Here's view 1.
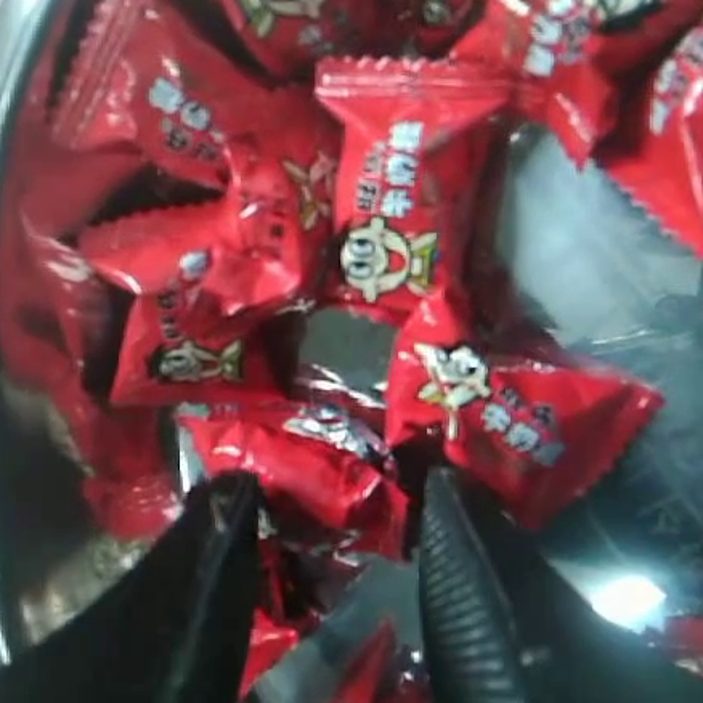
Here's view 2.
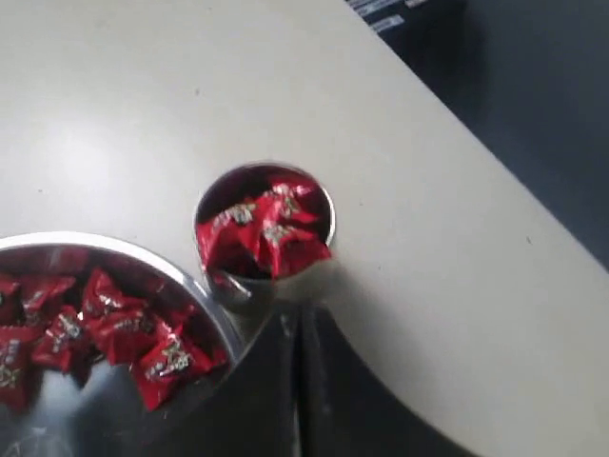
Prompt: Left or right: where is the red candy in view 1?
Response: right

